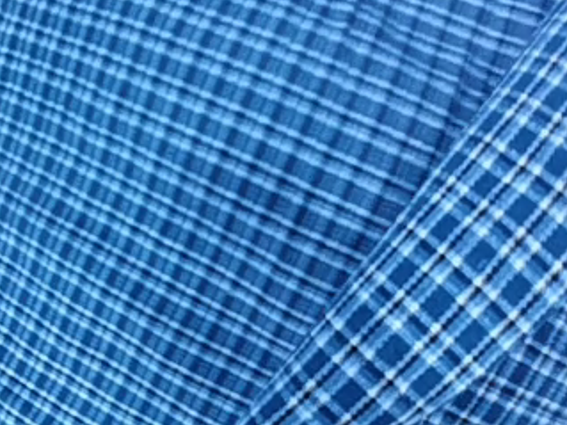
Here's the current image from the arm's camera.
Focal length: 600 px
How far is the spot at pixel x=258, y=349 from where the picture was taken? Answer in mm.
roughly 139 millimeters
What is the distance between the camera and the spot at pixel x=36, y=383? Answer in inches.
roughly 5.7 inches
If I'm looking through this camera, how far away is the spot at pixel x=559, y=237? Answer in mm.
roughly 93 millimeters
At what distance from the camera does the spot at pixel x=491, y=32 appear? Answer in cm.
roughly 13.1 centimeters
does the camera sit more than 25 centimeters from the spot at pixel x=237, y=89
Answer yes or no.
no
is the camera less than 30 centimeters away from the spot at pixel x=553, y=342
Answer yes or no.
yes
